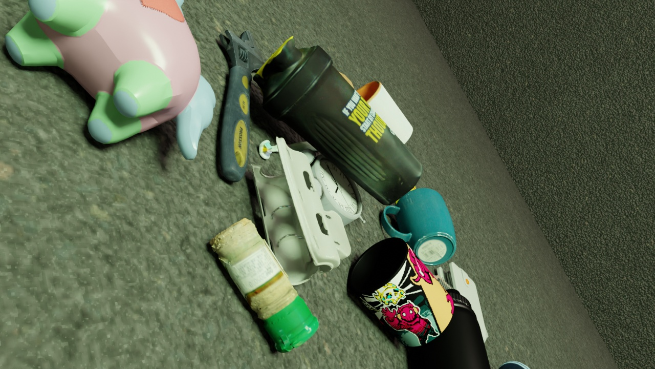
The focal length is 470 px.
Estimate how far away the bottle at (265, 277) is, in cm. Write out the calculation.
Opposite edges: (227, 227), (302, 344)
True span across the view ~ 11.4 cm
Apparent span = sqrt((302 - 227)**2 + (344 - 227)**2) = 139 px
Depth = focal length * true span / apparent span = 470 * 11.4 / 139 = 38.5 cm
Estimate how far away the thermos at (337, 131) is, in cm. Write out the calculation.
Opposite edges: (271, 56), (407, 193)
True span across the view ~ 22.8 cm
Apparent span = sqrt((407 - 271)**2 + (193 - 56)**2) = 193 px
Depth = focal length * true span / apparent span = 470 * 22.8 / 193 = 55.5 cm
